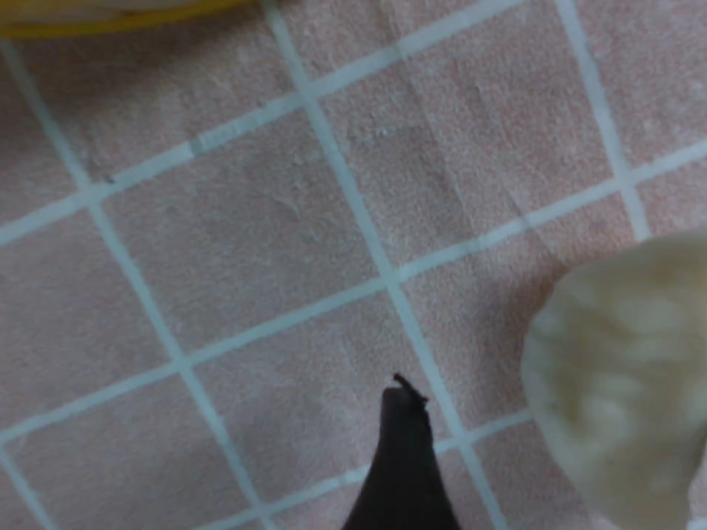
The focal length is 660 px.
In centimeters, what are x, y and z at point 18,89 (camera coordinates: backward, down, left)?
(-14.1, -3.8, 7.2)

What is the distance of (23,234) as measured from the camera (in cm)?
14.7

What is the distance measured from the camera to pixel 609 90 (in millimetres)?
148

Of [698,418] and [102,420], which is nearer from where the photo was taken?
[698,418]

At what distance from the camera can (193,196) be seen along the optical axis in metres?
0.146

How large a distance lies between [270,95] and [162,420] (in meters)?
0.080

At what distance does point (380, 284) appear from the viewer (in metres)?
0.151

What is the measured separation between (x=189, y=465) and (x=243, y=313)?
0.136 feet

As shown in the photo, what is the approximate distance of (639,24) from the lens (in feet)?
0.481

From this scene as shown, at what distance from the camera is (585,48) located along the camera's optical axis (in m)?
0.146

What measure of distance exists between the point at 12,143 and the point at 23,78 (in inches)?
0.56

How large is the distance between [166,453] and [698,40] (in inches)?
5.97

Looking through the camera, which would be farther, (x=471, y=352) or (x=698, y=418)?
(x=471, y=352)

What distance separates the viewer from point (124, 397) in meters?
0.156

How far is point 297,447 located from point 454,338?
46mm

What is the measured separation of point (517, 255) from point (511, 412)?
0.124 ft

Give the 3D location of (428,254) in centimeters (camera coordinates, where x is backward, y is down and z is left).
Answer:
(-15.0, -0.2, -1.7)

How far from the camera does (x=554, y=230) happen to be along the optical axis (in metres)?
0.152

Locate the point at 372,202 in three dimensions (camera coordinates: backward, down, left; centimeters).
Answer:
(-14.7, -1.4, -0.4)

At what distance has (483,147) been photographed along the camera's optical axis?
0.148 m

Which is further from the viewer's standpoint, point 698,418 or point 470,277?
point 470,277
